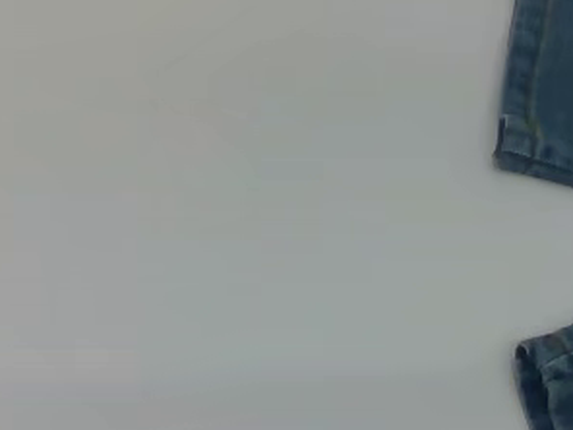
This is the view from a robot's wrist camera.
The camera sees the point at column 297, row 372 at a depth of 51 centimeters.
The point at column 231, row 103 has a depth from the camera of 61 centimeters.
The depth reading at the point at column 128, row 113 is 62 centimeters.
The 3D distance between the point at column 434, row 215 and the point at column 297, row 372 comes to 11 centimeters.
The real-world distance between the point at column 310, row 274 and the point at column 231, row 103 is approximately 12 centimeters.
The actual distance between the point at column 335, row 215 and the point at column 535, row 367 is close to 13 centimeters.
